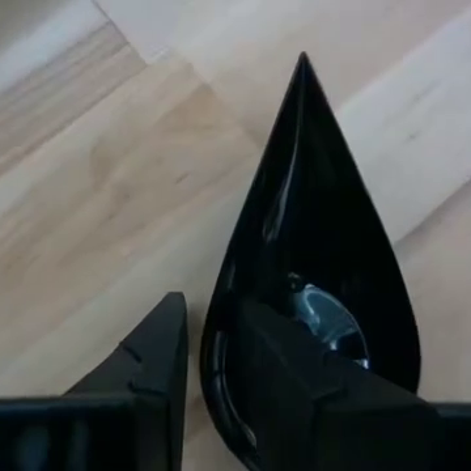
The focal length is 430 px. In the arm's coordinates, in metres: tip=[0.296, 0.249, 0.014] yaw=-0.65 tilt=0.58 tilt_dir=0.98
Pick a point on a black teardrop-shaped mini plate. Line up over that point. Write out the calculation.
Black teardrop-shaped mini plate: pixel (317, 223)
Where the gripper would land: (215, 313)
Gap right in the picture ≈ 0.022 m
Gap up in the picture ≈ 0.018 m
Picture right, in the arm's axes = (cos(yaw), sin(yaw)) = (cos(-0.65), sin(-0.65)) = (0.796, -0.605)
Picture up, in the arm's axes = (-sin(yaw), cos(yaw)) = (0.605, 0.796)
Move = gap right × picture right + gap up × picture up = 0.022 × (0.796, -0.605) + 0.018 × (0.605, 0.796) = (0.028, 0.001) m
New position = tip + move = (0.296, 0.249) + (0.028, 0.001) = (0.324, 0.250) m
Distance to move = √(0.028² + 0.001²) = 0.028 m
Lined up already (within 0.02 m)? 0.028 ≥ 0.02, so no
